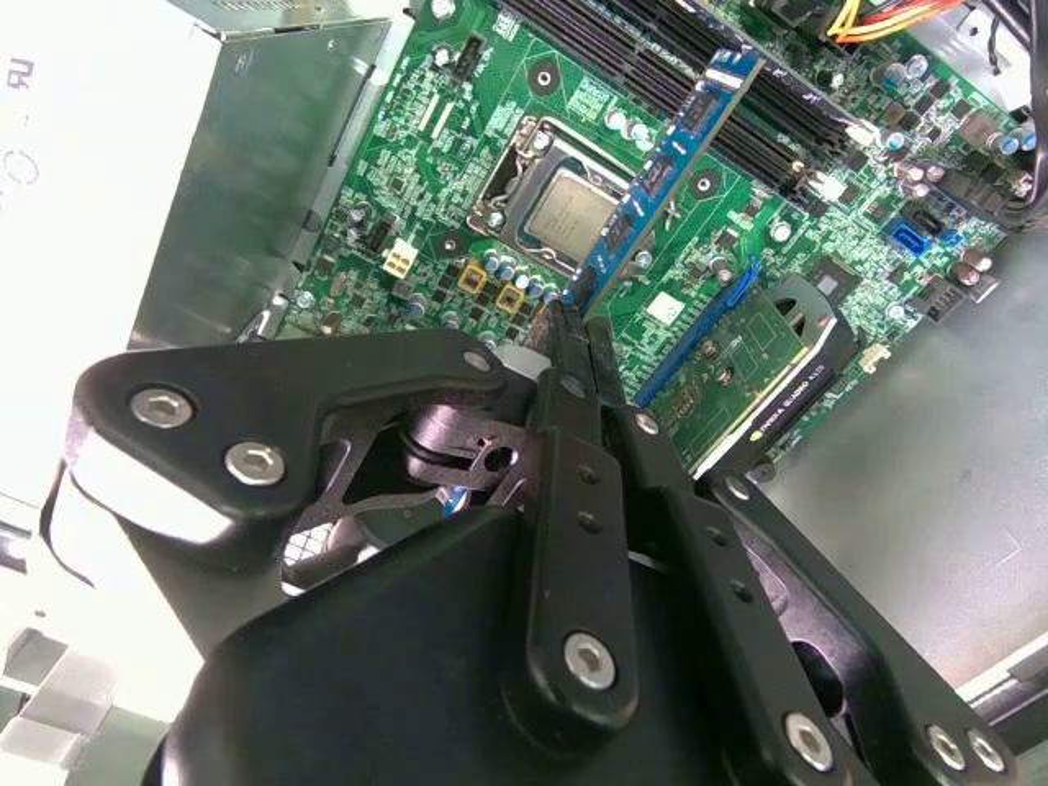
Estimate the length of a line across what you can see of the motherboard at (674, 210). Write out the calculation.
Real span ≈ 25.2 cm
Edges: (377, 112), (960, 305)
Span in the image = √((960 − 377)² + (305 − 112)²) = 614 px
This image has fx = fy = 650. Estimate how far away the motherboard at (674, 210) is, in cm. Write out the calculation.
Depth = focal length × real span / span in the image = 650 × 25.2 / 614 = 26.7 cm
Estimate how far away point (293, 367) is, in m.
0.092
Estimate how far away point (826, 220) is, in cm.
26.5
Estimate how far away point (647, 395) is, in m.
0.297
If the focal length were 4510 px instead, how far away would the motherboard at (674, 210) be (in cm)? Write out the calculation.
Depth = focal length × real span / span in the image = 4510 × 25.2 / 614 = 185.1 cm
